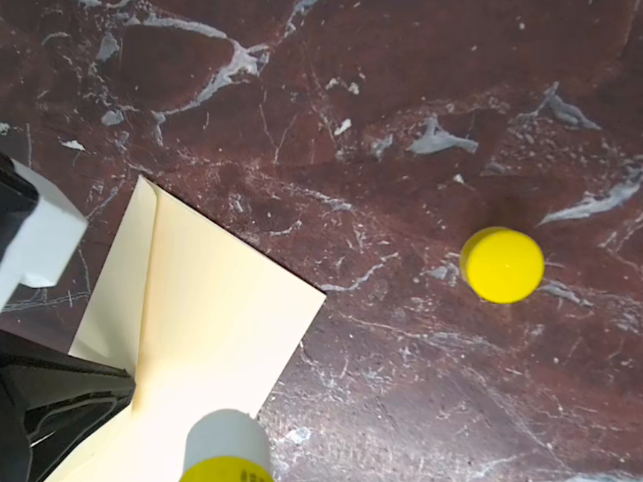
Distance of the point at (x=427, y=25) from the lens? (Unit: m)
Answer:
That's 0.232 meters.
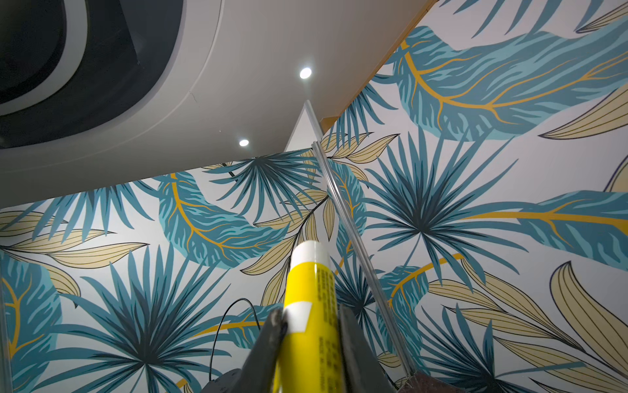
Distance of the point at (x=77, y=24) from the lens? (Unit: m)
Answer:
That's 1.138 meters.
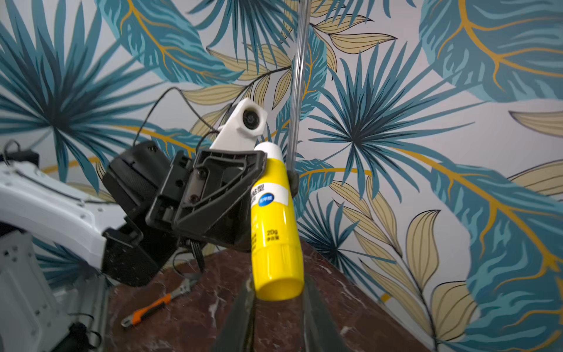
Distance of the point at (x=488, y=55) from the lens? (Unit: m)
Answer:
That's 0.415 meters.
